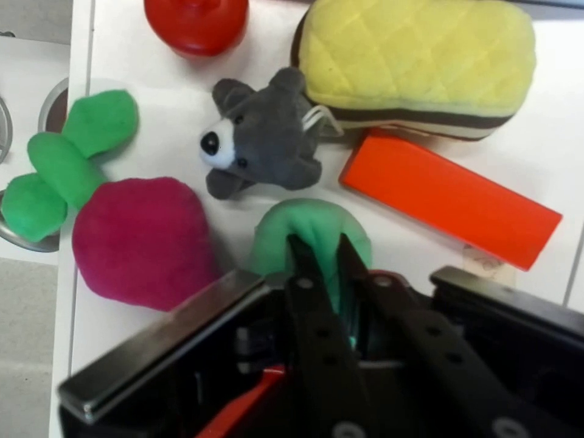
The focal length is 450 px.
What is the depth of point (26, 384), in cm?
118.8
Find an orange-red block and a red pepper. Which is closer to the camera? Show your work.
Orange-red block: at (451, 198), depth ≈ 19.7 cm
Red pepper: at (198, 22), depth ≈ 16.2 cm
Depths: 16.2 < 19.7
Answer: red pepper
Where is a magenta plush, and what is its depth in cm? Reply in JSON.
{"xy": [147, 244], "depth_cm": 18.3}
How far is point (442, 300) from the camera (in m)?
0.12
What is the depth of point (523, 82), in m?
0.16
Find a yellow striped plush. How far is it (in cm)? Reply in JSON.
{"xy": [417, 58], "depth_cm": 15.6}
